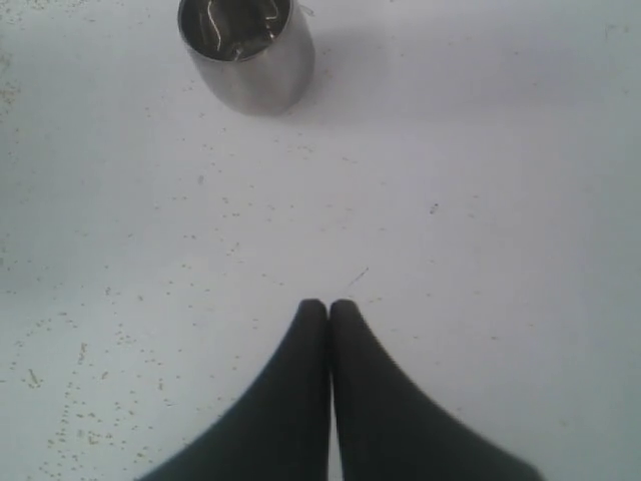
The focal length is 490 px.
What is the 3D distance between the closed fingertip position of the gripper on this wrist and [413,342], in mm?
176

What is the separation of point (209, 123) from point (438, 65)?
0.158m

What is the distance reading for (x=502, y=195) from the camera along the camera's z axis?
0.298m

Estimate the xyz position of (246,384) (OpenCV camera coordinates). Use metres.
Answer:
(-0.043, 0.096, 0.291)

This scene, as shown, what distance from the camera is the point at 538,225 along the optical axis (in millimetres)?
290

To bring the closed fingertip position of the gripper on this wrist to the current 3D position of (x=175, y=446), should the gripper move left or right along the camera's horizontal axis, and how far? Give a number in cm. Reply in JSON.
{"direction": "left", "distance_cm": 8.5}

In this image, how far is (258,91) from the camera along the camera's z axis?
293 mm

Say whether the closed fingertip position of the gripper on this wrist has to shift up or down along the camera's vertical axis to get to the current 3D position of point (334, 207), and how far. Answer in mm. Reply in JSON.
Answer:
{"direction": "up", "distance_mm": 42}

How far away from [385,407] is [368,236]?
23.0 centimetres

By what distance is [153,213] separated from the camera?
327mm

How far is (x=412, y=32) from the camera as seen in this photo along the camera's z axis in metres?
0.335

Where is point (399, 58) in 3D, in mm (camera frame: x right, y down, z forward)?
(53, -109, 332)

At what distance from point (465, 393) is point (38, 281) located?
277 millimetres

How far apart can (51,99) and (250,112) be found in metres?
0.160

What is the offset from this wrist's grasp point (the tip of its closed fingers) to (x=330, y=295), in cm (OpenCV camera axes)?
(0.5, 1.1, 17.8)

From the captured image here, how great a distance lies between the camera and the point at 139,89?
1.171 feet

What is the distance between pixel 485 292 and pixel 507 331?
0.079ft

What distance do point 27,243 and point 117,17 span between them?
0.179 m

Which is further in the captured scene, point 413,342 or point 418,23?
point 418,23

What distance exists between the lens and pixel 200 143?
0.338 metres

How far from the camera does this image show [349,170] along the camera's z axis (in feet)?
1.040

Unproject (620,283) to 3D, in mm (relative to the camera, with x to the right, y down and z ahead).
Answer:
(166, 34, 276)

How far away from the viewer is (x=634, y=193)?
0.941 feet

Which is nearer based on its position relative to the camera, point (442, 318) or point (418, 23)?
point (442, 318)
